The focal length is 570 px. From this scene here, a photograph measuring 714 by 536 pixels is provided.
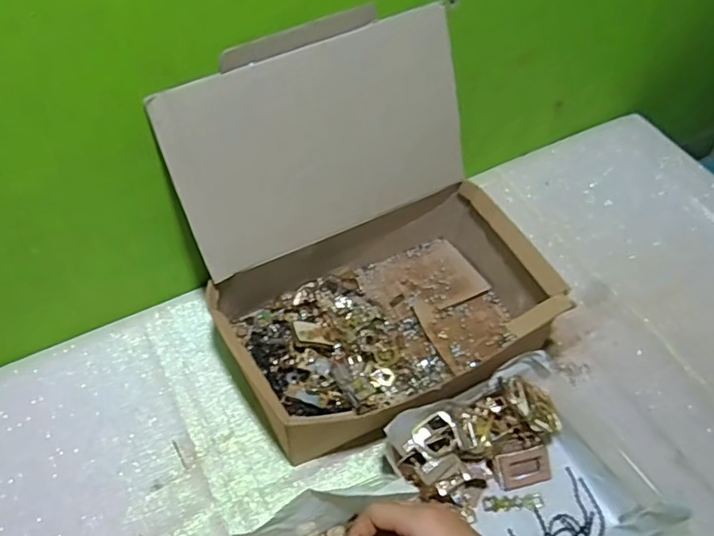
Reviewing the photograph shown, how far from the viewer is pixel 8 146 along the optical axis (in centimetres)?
47.1

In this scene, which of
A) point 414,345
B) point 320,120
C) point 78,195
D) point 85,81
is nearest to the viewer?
point 85,81

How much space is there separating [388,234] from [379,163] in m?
0.100

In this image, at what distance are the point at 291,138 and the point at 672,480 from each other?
51.4 cm

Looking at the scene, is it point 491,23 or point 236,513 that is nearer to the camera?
point 236,513

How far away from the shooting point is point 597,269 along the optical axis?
74.6 cm

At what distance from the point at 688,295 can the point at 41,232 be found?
72.3 centimetres

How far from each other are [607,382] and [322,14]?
0.483 metres

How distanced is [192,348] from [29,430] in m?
0.202

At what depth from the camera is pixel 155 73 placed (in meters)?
0.497

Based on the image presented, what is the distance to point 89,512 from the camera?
54.3 cm

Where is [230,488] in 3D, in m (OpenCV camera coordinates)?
(-0.133, 0.229, 0.562)

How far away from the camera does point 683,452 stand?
0.600m

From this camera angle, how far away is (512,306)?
27.32 inches

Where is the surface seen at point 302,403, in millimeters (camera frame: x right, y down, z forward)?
(-58, 138, 559)

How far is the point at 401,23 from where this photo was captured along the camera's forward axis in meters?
0.586

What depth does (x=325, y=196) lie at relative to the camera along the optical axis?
25.18 inches

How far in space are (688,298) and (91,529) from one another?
712 millimetres

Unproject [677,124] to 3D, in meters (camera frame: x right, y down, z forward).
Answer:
(0.547, -0.242, 1.079)

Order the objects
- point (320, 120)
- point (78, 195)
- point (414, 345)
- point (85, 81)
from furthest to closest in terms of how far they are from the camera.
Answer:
point (414, 345) > point (320, 120) > point (78, 195) > point (85, 81)

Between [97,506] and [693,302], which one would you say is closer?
[97,506]

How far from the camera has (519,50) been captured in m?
0.720
